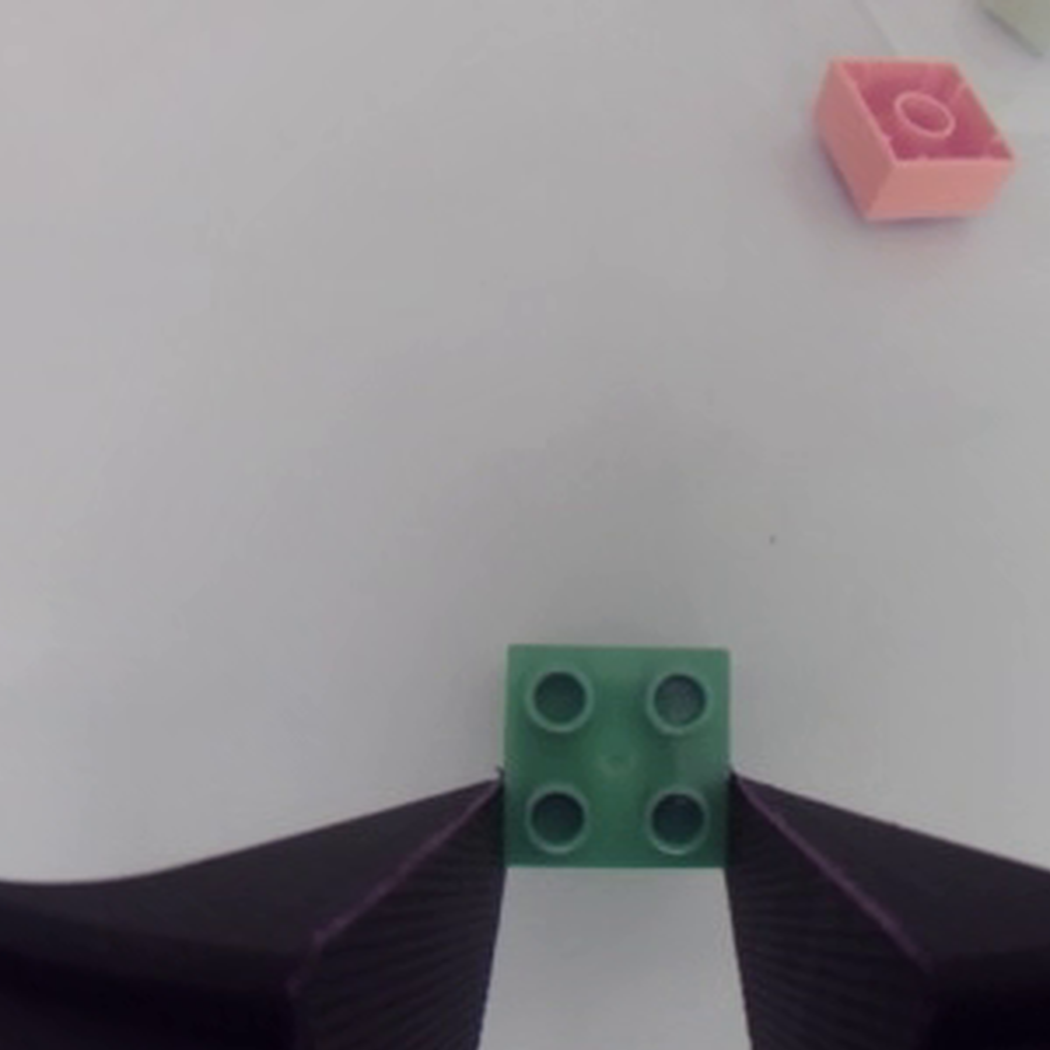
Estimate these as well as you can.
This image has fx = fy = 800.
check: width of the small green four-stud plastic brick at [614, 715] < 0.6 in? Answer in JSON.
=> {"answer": false}
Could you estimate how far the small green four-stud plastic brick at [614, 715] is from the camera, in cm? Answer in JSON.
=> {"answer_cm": 11}
